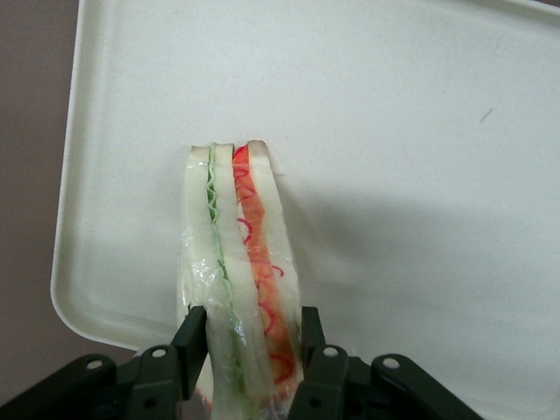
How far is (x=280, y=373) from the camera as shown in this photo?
146mm

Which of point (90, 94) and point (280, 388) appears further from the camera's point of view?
point (90, 94)

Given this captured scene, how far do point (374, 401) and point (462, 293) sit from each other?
15.7 centimetres

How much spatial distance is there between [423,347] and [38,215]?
0.920ft

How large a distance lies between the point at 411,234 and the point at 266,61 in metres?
0.140

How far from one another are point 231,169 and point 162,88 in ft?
0.222

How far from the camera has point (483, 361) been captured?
0.789 ft

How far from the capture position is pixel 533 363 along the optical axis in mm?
240

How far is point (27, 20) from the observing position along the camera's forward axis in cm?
19.8

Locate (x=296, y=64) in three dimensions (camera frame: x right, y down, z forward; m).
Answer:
(0.008, -0.088, 0.197)

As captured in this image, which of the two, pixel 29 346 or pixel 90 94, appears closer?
pixel 90 94

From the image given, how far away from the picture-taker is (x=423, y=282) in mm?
227

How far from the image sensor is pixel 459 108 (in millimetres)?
201

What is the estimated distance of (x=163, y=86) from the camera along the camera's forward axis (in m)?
0.203

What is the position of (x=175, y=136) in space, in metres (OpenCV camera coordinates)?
(-0.066, -0.048, 0.210)

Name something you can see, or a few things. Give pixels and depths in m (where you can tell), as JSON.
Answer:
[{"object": "flat cream rectangular tray", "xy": [420, 131], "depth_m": 0.204}, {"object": "clear-wrapped white-bread sandwich", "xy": [238, 263]}]

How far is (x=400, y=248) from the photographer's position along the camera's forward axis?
0.728ft

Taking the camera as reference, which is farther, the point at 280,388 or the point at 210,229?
the point at 210,229
